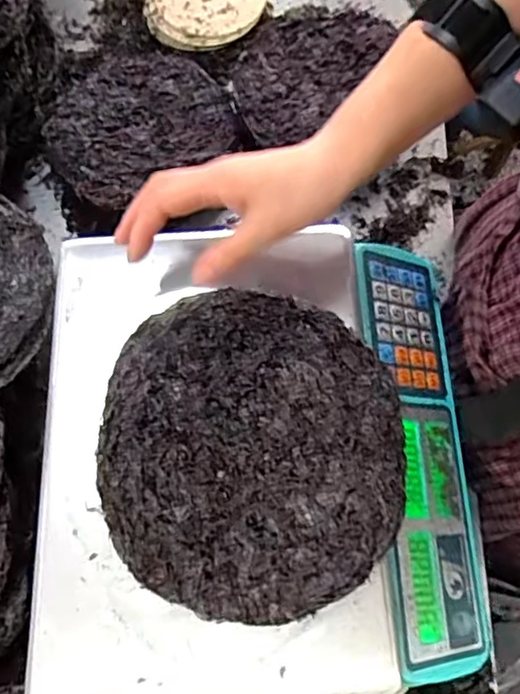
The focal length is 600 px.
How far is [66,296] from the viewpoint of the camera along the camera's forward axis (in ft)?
1.526

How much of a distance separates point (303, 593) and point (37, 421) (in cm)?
34.9

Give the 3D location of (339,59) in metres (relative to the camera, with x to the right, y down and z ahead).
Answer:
(0.089, -0.323, 0.646)

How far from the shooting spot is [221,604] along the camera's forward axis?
37.7cm

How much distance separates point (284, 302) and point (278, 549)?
0.162 meters

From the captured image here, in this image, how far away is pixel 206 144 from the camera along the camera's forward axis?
2.092 feet

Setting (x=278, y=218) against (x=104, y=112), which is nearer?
(x=278, y=218)

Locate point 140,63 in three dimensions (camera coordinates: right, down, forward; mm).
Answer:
(-137, -327, 670)

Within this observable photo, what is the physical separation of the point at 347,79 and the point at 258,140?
119 mm

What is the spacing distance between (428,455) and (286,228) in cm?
22.9

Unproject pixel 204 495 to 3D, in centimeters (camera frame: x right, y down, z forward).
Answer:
(-3.5, 9.4, 39.3)

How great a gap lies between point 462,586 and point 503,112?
0.338 metres

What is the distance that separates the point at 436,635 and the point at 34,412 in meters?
0.413

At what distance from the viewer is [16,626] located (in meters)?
0.528

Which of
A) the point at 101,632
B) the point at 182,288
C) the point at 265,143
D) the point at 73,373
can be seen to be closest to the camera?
the point at 101,632

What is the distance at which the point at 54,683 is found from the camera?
0.390 metres

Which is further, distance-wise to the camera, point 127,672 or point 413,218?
point 413,218

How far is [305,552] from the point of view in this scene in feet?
1.262

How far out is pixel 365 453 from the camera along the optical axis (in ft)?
1.303

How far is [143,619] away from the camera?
0.398 m

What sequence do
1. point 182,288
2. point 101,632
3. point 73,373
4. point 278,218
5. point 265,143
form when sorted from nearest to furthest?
point 278,218 < point 101,632 < point 73,373 < point 182,288 < point 265,143

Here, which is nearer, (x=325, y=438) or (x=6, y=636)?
(x=325, y=438)

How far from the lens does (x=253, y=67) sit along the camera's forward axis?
0.652m
